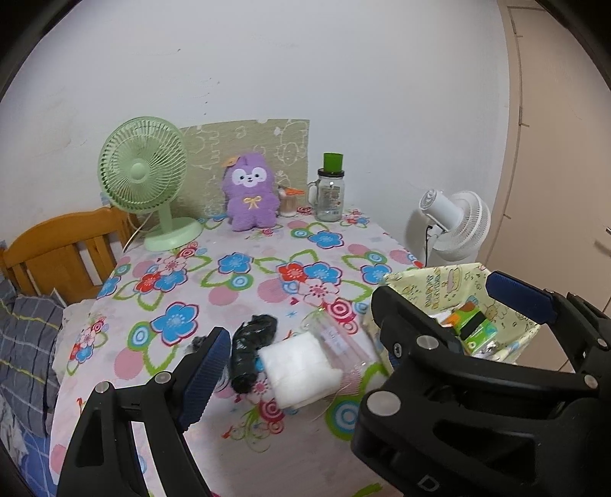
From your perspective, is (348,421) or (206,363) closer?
(206,363)

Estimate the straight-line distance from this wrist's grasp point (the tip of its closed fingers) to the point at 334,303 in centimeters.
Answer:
24.7

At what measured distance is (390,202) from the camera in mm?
830

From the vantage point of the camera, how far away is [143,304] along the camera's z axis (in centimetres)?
34.3

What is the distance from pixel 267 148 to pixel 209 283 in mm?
437

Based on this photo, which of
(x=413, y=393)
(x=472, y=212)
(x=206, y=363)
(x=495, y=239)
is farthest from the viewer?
(x=495, y=239)

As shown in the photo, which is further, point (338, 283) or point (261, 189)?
point (261, 189)

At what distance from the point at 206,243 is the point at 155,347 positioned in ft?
1.018

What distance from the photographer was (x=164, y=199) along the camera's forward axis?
430mm

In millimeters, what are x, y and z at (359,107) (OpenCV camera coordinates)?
(163, -505, 609)

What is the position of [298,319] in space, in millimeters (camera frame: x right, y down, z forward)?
(-14, 78, 341)

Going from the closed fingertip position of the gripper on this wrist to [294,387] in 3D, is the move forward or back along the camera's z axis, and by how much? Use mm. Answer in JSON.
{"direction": "forward", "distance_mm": 97}

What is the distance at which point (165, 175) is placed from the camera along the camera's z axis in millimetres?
391

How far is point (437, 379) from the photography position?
0.168 feet

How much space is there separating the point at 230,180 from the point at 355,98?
1.523ft

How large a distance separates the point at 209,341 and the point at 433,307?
32.1 centimetres

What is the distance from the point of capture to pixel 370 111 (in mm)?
621

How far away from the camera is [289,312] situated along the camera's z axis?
1.155ft

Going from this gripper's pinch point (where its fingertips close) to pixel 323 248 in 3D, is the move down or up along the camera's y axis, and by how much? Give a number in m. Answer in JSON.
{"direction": "up", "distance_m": 0.076}

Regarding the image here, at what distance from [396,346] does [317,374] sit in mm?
186

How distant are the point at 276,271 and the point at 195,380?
369mm

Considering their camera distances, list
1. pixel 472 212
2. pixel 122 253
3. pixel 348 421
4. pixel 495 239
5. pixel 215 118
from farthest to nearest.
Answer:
1. pixel 495 239
2. pixel 472 212
3. pixel 122 253
4. pixel 215 118
5. pixel 348 421

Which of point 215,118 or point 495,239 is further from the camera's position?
point 495,239

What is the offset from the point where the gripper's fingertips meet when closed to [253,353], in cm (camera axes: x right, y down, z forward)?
(-6.2, 6.4, 12.1)

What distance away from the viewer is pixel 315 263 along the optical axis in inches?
18.40

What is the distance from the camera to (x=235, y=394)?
0.770ft

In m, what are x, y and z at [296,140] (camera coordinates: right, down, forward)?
(-0.034, -0.377, 0.627)
